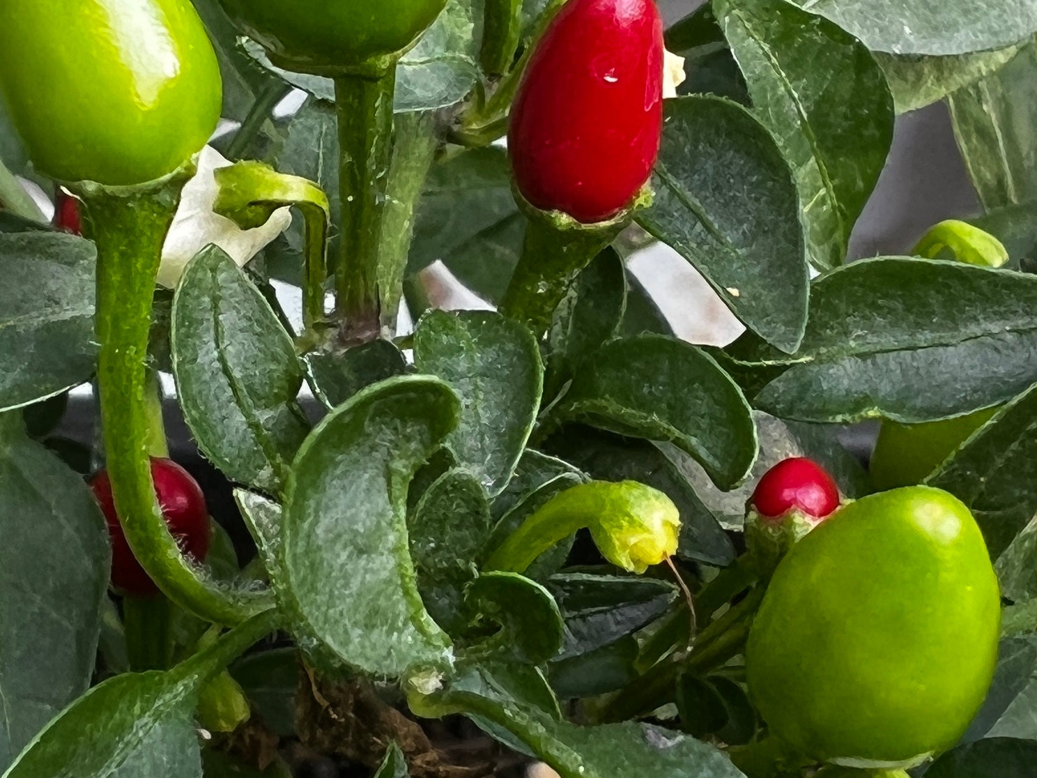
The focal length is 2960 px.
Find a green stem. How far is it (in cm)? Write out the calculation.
Pixel: (136, 388)
Opposite edges: (114, 192), (176, 607)
Apparent span = √((176 − 114)² + (607 − 192)²) = 420 px
True span ≈ 2.9 cm
Depth = focal length × true span / apparent span = 2960 × 2.9 / 420 = 20.4 cm
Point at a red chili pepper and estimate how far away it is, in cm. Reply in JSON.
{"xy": [592, 101], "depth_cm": 21.0}
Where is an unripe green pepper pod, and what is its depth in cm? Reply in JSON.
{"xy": [95, 37], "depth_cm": 18.3}
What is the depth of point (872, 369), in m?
0.24
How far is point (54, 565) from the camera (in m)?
0.25
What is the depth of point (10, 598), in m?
0.25
